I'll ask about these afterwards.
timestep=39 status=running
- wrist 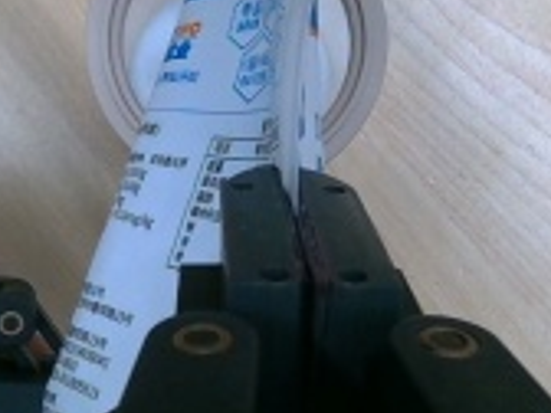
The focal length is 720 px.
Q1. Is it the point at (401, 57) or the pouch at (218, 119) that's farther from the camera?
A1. The point at (401, 57).

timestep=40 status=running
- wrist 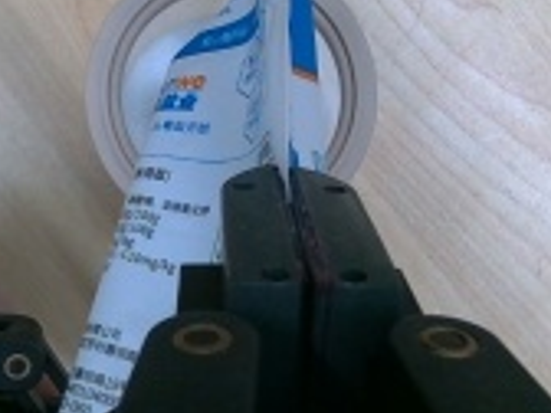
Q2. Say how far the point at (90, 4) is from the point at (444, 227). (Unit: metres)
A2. 0.168 meters.

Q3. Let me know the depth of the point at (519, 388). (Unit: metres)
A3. 0.069 meters.

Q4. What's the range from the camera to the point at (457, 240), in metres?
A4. 0.295 meters.

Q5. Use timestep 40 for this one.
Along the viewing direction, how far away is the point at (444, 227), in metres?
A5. 0.295 meters.

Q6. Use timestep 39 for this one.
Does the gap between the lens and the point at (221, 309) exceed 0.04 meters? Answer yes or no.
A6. Yes.

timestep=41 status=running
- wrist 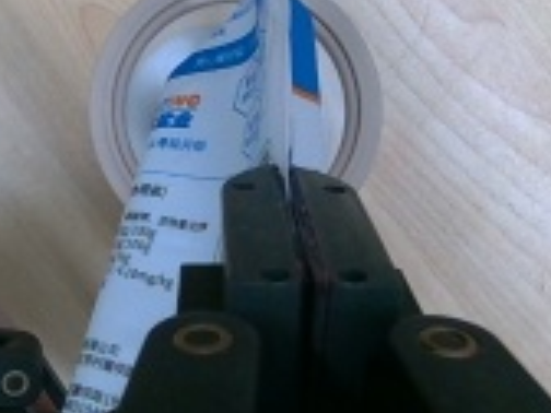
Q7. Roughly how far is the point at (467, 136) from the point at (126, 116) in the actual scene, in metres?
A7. 0.157 meters.

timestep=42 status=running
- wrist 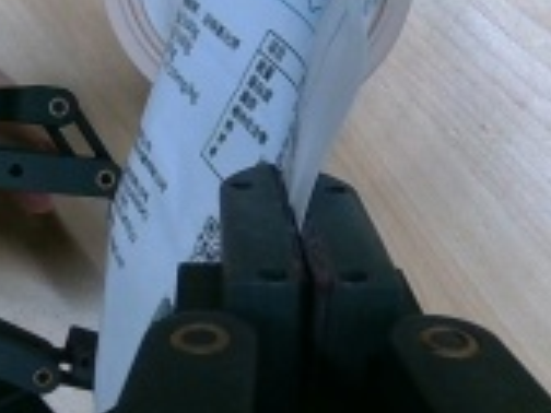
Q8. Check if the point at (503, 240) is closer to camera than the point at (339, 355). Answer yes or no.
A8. No.

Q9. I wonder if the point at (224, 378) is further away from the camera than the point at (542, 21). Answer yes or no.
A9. No.

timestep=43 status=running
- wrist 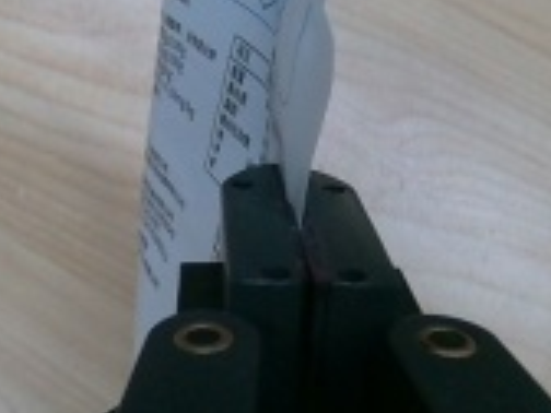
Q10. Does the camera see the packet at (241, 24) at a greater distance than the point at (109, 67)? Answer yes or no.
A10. No.

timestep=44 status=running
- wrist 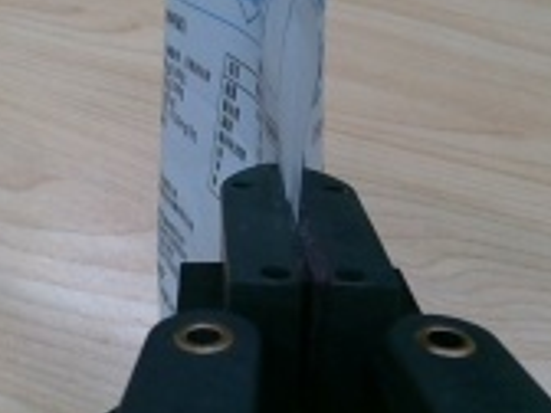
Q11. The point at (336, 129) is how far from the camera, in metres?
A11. 0.297 meters.

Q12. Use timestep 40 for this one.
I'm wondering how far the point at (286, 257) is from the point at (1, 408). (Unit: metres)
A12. 0.078 meters.

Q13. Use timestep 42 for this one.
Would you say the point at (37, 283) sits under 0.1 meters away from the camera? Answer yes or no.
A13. No.

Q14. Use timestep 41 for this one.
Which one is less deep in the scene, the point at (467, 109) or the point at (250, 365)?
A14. The point at (250, 365).

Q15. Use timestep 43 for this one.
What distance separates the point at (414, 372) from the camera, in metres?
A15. 0.070 meters.

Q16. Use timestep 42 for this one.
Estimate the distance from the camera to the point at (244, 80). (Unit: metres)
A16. 0.132 meters.

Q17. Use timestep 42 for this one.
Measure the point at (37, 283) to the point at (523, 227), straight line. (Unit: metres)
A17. 0.187 meters.

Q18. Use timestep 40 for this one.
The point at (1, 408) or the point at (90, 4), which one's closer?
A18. The point at (1, 408).

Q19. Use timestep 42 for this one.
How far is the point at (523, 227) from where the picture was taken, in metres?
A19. 0.279 meters.

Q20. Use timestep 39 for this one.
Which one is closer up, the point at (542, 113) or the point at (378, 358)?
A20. The point at (378, 358).

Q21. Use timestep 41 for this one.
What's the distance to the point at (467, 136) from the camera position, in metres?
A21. 0.294 meters.

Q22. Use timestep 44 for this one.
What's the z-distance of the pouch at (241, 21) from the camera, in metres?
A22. 0.127 meters.

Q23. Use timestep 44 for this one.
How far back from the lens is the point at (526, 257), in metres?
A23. 0.262 meters.

